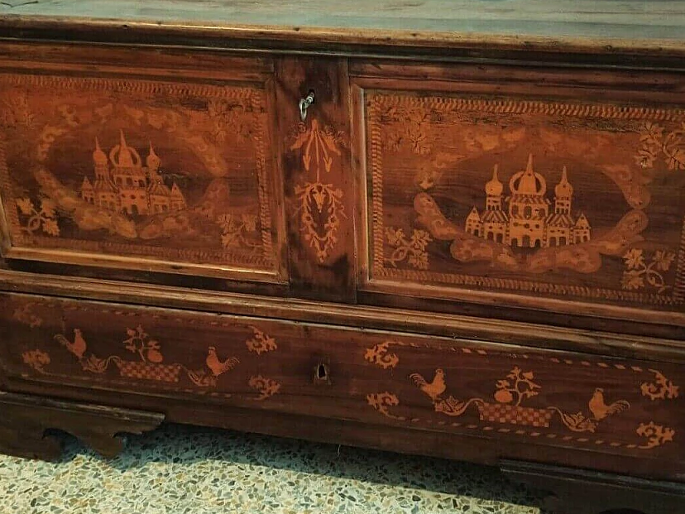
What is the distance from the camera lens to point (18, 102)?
1492 millimetres

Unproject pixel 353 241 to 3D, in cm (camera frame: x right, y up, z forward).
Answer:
(2, 3, 144)

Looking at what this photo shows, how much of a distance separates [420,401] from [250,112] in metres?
0.61

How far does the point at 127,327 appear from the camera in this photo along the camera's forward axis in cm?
162

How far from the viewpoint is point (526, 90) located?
126 cm

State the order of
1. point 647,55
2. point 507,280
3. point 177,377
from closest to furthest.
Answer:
point 647,55, point 507,280, point 177,377

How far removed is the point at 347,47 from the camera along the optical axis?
129cm

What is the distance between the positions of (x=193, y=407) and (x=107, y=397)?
0.19m

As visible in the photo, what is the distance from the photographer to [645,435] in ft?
4.73

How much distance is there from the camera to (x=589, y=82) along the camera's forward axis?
123cm

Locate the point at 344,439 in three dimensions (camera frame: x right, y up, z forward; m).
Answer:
(0.00, -0.35, 1.63)

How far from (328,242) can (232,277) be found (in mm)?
205

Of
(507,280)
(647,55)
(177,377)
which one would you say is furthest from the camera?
(177,377)

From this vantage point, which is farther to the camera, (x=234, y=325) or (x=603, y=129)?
(x=234, y=325)

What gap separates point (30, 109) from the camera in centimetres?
149

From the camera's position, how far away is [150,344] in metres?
1.63

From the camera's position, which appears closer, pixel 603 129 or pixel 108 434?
pixel 603 129

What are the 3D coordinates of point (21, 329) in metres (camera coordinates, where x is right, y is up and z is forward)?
(-0.64, -0.15, 1.68)

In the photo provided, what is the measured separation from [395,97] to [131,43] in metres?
0.45

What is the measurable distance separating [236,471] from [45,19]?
3.12 feet

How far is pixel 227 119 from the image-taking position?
1410 mm

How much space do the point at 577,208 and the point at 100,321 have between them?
3.04 ft

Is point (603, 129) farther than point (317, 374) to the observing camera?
No
